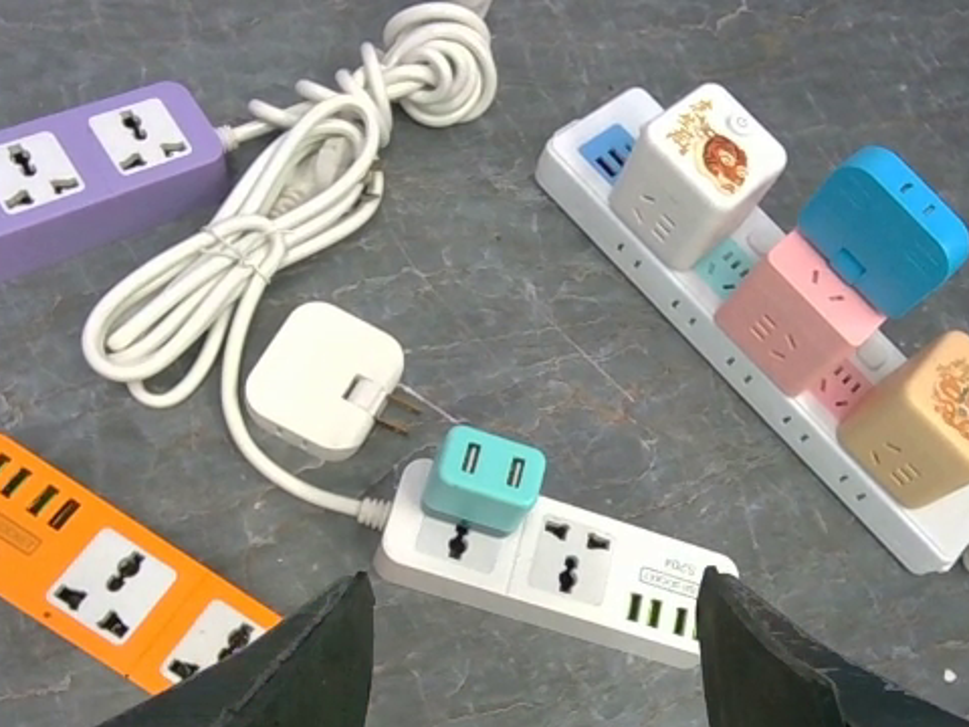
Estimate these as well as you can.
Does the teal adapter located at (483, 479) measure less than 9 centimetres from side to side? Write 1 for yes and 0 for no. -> 1
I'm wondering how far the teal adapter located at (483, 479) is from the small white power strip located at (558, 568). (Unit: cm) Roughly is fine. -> 7
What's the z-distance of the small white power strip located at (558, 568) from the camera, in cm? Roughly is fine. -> 38
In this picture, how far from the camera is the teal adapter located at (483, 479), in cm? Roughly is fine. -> 33
